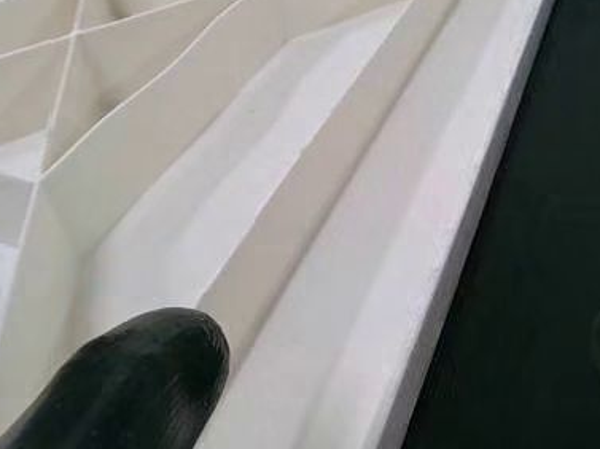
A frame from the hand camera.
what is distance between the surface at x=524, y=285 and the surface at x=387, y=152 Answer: About 71 mm, straight-line.
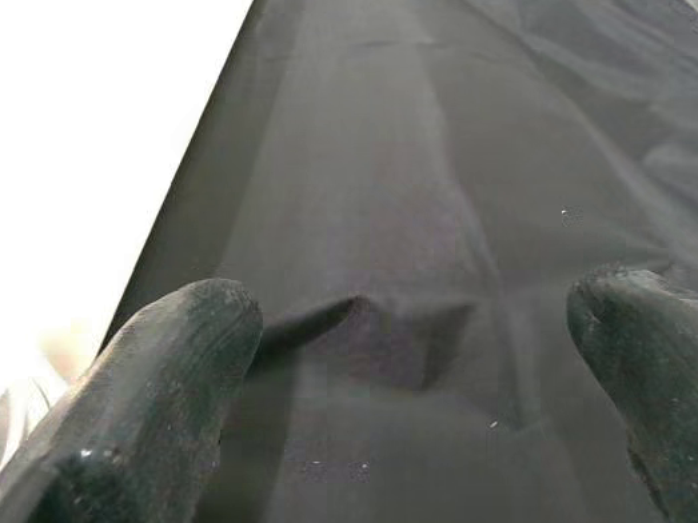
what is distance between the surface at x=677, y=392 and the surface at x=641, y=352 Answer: About 9 mm, straight-line.
